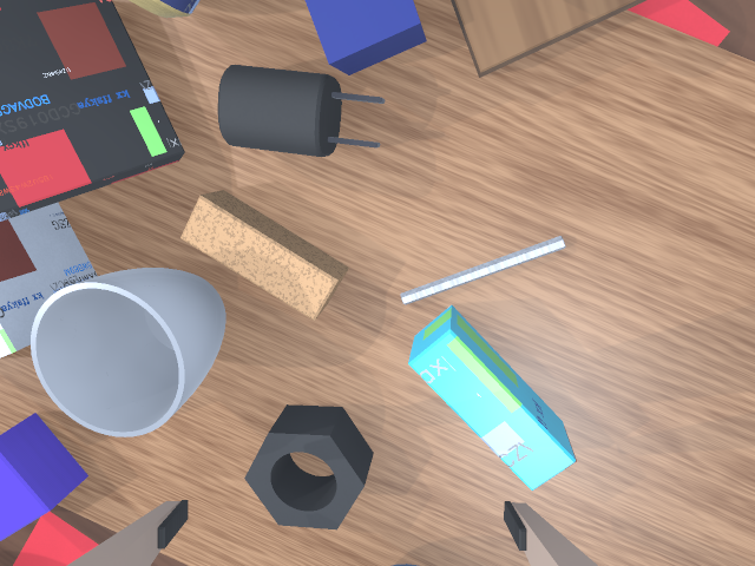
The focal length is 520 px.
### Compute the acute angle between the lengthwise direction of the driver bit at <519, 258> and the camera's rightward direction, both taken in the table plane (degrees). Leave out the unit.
23

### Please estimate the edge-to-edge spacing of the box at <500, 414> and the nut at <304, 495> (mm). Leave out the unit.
41

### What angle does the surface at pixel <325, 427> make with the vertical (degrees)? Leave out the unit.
0

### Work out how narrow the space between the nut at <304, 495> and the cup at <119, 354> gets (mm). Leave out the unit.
29

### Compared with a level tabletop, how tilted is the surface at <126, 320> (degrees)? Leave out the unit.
73

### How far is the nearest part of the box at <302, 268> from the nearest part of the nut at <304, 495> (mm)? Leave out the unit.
41

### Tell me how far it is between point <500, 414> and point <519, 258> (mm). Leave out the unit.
50

